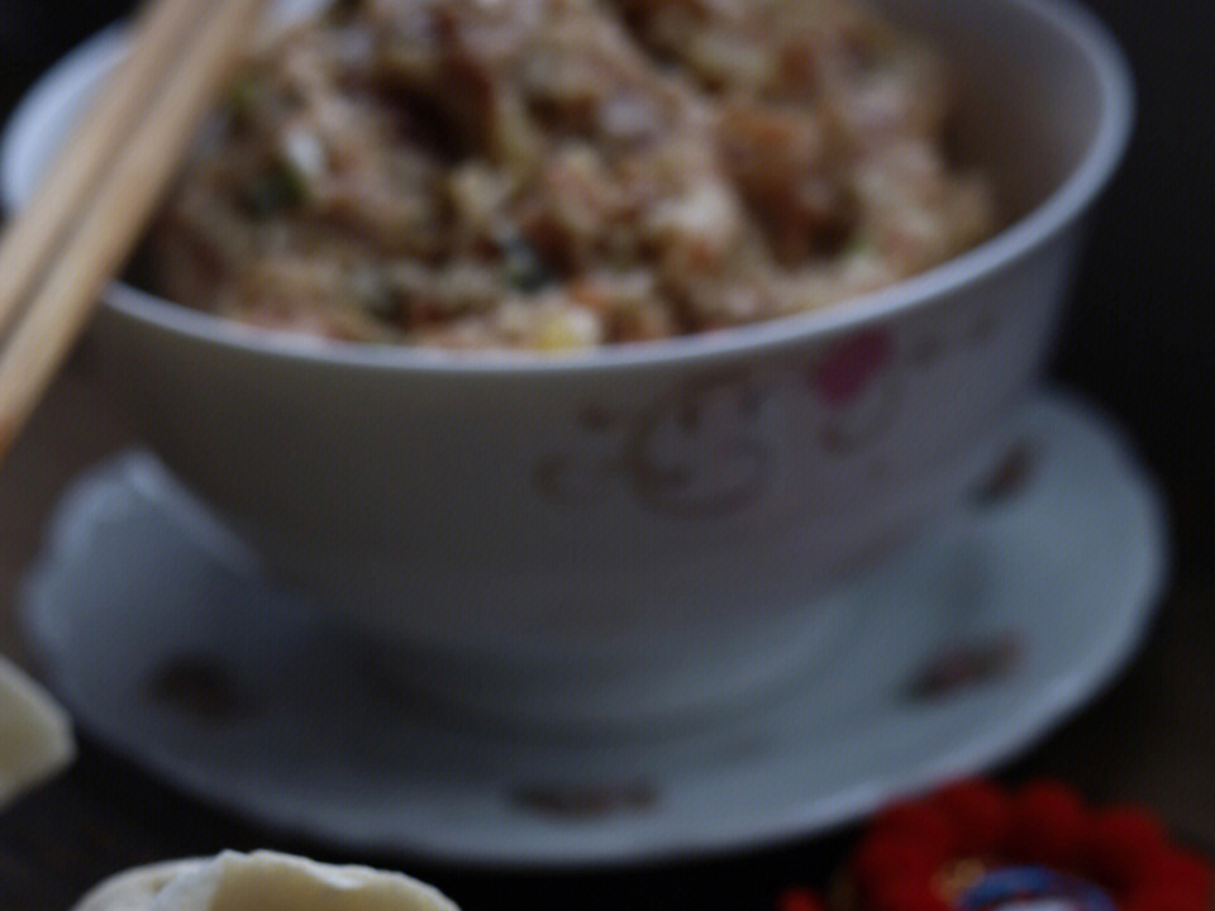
### what length is the white saucer at (627, 793)
(Unit: centimeters)
14.1 cm

### What's the depth of the white saucer at (627, 793) in this frame? (Unit: centimeters)
40.2 cm

